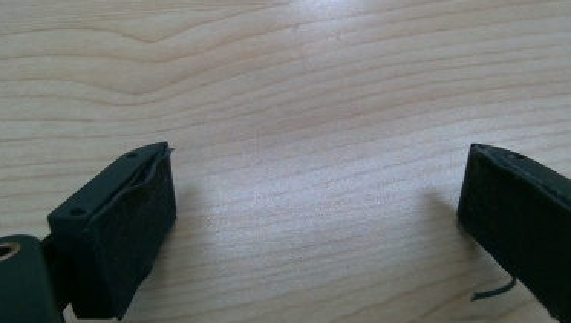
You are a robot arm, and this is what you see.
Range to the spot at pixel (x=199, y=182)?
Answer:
10.6 cm.
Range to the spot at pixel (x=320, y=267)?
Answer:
9.6 cm.
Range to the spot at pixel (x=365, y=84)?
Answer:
12.1 cm.
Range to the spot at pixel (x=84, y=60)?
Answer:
12.6 cm.
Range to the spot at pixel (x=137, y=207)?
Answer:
7.1 cm.
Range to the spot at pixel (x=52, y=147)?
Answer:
11.2 cm.
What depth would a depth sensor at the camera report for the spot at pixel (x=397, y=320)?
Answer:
9.0 cm.
